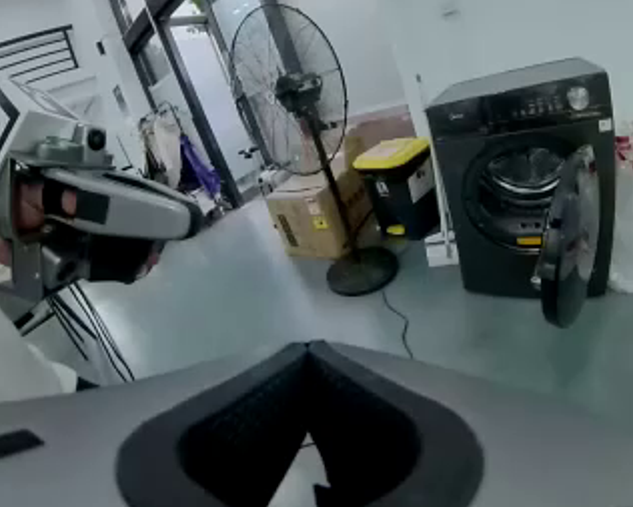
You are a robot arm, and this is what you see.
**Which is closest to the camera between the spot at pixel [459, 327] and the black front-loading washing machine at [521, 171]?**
the black front-loading washing machine at [521, 171]

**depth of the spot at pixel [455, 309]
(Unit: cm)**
around 129.3 cm

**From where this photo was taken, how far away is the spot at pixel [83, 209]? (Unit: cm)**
around 16.0 cm

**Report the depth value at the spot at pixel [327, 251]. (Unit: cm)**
around 197.9 cm

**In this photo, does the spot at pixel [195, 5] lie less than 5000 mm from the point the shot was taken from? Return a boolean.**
true

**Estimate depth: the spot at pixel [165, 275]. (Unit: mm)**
around 2757 mm

